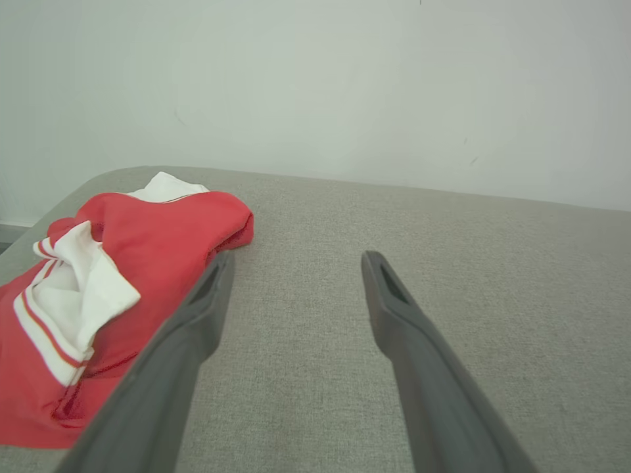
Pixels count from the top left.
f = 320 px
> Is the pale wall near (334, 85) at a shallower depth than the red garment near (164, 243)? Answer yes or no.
no
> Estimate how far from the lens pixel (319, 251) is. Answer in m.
0.320 metres
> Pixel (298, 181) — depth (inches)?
17.8 inches
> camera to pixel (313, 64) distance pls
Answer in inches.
20.7 inches
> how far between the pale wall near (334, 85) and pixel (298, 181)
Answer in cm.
21.2 centimetres
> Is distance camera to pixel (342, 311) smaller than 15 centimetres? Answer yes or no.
no
